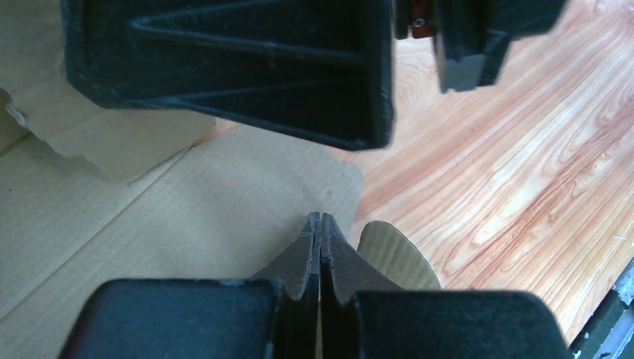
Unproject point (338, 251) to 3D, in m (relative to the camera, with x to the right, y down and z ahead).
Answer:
(0.005, 0.021, 0.097)

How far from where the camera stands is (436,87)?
0.662 ft

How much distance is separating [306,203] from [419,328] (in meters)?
0.127

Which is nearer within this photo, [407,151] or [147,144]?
[147,144]

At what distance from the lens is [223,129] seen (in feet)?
0.514

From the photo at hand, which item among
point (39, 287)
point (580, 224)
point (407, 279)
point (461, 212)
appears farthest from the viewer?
point (580, 224)

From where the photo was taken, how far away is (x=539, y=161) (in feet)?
0.678

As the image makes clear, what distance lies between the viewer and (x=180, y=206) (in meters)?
0.142

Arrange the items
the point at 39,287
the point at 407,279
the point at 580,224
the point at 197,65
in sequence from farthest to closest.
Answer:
1. the point at 580,224
2. the point at 407,279
3. the point at 39,287
4. the point at 197,65

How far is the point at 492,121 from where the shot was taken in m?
0.206

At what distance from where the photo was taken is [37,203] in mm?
128

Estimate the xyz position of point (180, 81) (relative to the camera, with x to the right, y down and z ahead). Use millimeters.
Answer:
(-31, -22, 71)

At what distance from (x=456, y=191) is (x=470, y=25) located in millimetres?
142

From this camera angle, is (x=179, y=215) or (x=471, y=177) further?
(x=471, y=177)

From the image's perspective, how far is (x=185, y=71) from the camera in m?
0.068

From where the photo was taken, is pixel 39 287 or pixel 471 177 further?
pixel 471 177

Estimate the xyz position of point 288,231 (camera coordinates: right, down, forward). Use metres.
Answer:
(-0.016, 0.023, 0.151)

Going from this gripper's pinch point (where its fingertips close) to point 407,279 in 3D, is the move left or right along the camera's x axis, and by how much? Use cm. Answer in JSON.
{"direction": "right", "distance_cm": 4.2}

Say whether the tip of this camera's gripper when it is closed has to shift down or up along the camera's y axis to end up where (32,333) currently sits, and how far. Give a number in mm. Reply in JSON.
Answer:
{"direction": "down", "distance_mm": 37}

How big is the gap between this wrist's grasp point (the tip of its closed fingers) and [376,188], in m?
0.039

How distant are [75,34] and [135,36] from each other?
12mm

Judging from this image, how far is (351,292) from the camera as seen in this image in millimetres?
68

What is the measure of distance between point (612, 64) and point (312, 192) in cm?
28.1

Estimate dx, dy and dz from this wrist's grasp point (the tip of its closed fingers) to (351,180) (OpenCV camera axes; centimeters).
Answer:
(1.6, -1.8, 1.6)

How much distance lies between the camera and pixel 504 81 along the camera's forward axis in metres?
0.220

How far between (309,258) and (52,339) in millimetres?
104
